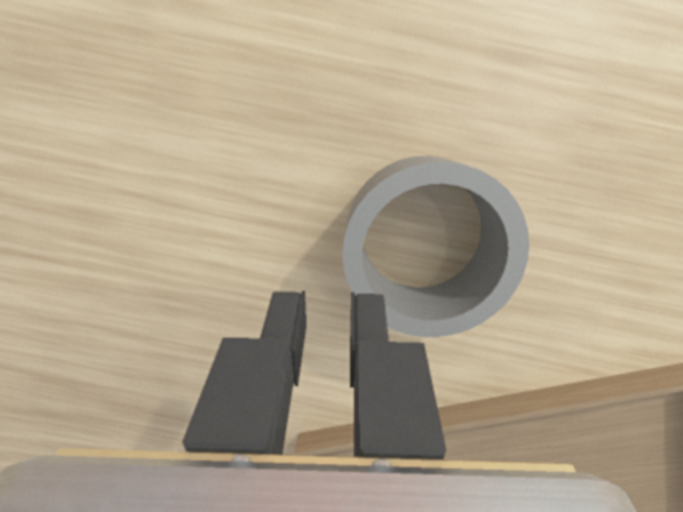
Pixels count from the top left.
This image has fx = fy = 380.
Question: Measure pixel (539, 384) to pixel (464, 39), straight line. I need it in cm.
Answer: 23.6 centimeters.

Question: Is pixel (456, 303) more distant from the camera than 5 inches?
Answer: Yep.

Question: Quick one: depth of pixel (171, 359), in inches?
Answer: 11.3 inches.

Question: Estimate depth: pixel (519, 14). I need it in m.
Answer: 0.206 meters.

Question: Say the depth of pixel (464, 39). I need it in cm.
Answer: 21.1 centimeters.

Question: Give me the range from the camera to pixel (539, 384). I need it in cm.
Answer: 27.8 centimeters.

